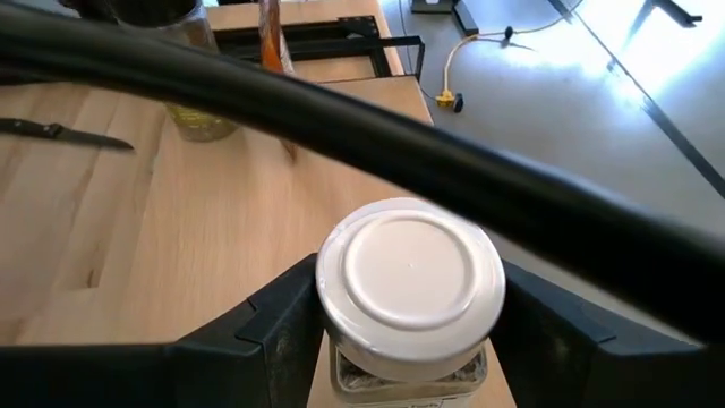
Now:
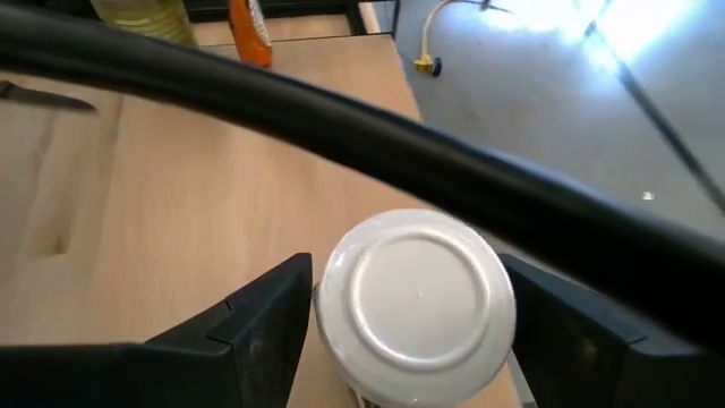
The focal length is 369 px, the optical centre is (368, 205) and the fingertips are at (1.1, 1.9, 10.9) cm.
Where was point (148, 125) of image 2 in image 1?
[182, 160]
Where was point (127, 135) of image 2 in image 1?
[160, 170]
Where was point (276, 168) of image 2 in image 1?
[303, 195]
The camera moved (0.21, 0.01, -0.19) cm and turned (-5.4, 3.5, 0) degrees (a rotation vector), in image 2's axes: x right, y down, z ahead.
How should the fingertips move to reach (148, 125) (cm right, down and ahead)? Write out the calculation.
In image 1: (182, 160)
Lens distortion: small
With the camera's turn undone = (182, 160) rotated by (5.4, -3.5, 0) degrees = (149, 122)
Disparity in y = 122 - 125 = -3 px, too small to triangulate
Depth ≈ 23.4 cm
Right of the camera ≈ -14.1 cm
Down from the camera ≈ -5.1 cm
From the fingertips = (right, down, depth) - fingertips = (-14.1, -5.1, 23.4) - (1.1, 1.9, 10.9) = (-15.2, -7.0, 12.5) cm
If I closed now, would that point be between the fingertips? no
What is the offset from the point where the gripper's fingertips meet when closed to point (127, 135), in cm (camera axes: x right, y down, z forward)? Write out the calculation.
In image 1: (160, 170)
Lens distortion: small
With the camera's turn undone = (160, 170) rotated by (5.4, -3.5, 0) degrees = (126, 132)
Disparity in y = 132 - 135 = -3 px, too small to triangulate
Depth ≈ 22.9 cm
Right of the camera ≈ -15.2 cm
Down from the camera ≈ -4.4 cm
From the fingertips = (right, down, depth) - fingertips = (-15.2, -4.4, 22.9) - (1.1, 1.9, 10.9) = (-16.3, -6.3, 12.0) cm
If I closed now, would that point be between the fingertips? no
